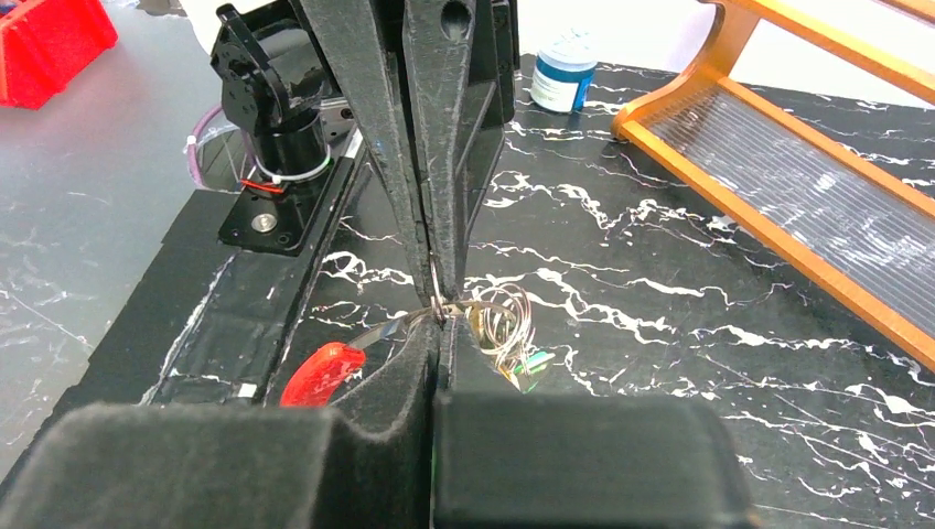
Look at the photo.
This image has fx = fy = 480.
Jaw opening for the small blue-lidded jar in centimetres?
6.5 centimetres.
